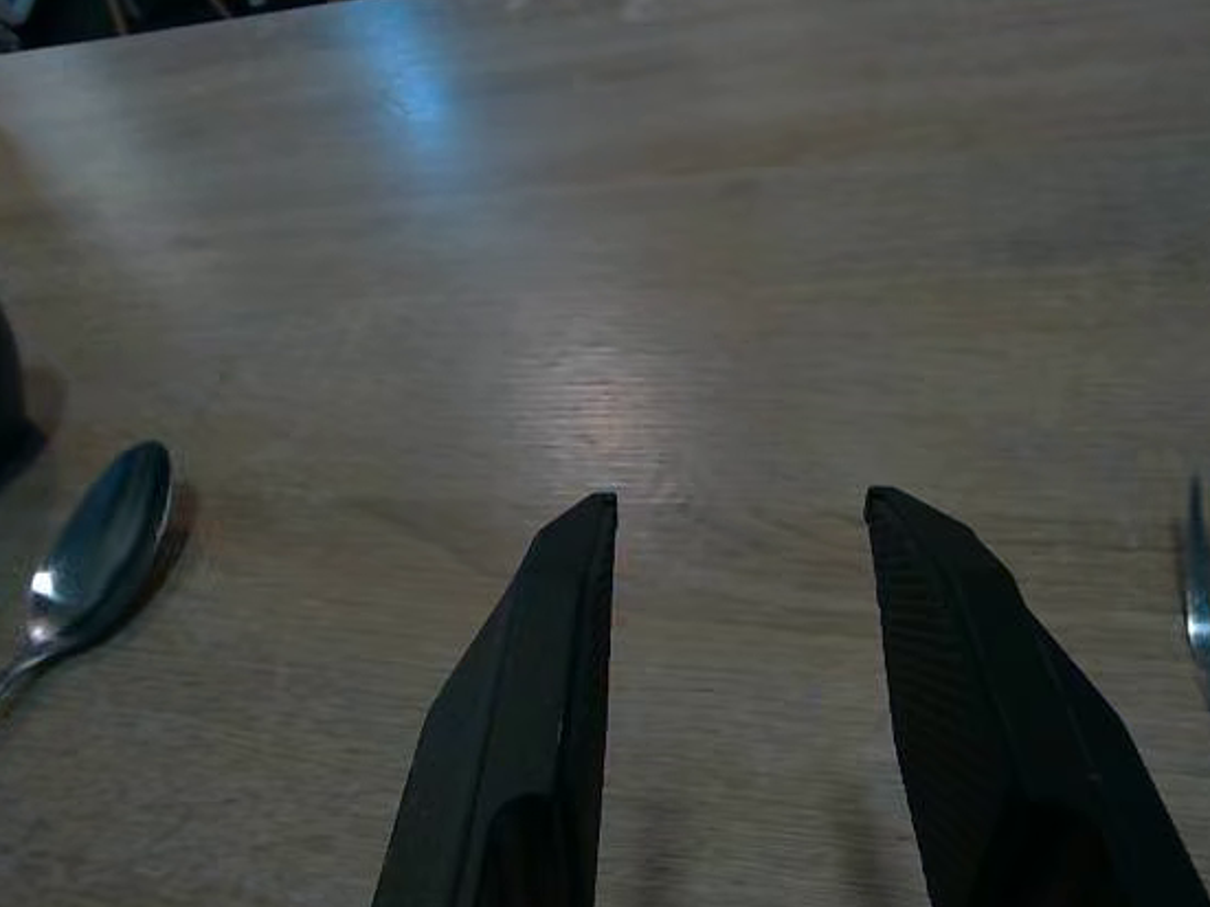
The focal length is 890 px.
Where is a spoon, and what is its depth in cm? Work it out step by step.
Pixel: (86, 589)
Opposite edges: (29, 587), (105, 636)
Size in the image = √((105 − 29)² + (636 − 587)²) = 90 px
True size ≈ 2.5 cm
Distance from the camera = focal length × true size ÷ size in the image = 890 × 2.5 ÷ 90 = 24.7 cm
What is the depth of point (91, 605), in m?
0.24
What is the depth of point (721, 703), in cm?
19.8
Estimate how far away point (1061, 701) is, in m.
0.07
